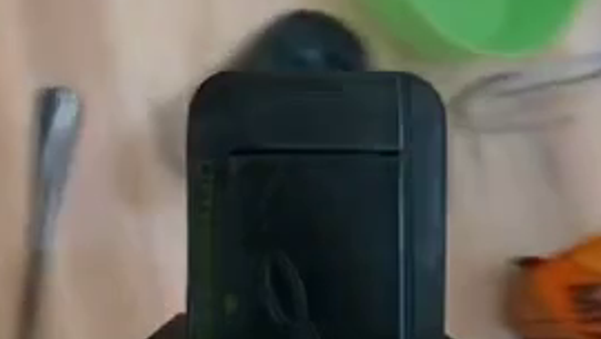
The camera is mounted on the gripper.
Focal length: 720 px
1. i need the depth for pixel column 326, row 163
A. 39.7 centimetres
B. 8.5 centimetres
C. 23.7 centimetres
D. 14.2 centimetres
B
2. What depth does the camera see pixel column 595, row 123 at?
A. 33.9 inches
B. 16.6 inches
B
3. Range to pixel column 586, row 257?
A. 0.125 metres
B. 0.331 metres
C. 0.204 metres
B
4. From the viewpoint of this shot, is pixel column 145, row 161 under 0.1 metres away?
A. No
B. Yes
A
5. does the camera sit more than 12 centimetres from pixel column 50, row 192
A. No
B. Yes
B
